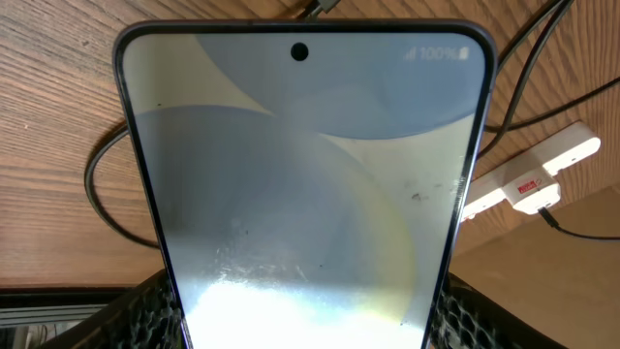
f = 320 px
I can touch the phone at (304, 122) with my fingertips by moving 0 mm to the left, 53 mm up and 7 mm back.
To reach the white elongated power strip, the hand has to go right.
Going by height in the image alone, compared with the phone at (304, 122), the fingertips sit lower.
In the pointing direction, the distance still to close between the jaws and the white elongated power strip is 246 mm.
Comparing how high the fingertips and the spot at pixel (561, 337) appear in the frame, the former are higher.
